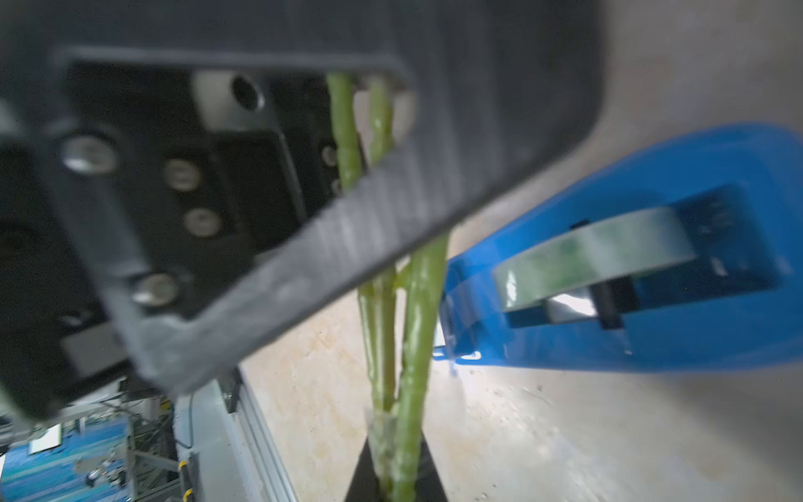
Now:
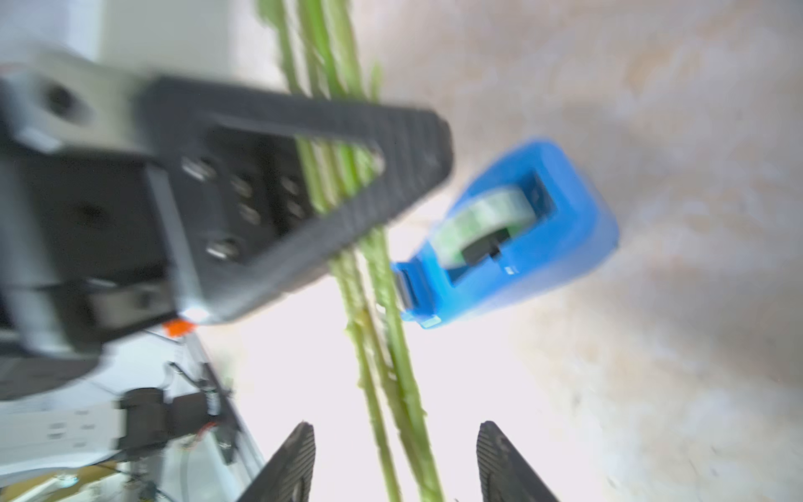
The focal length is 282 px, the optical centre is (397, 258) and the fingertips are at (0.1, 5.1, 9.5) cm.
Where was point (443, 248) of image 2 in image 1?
[503, 286]
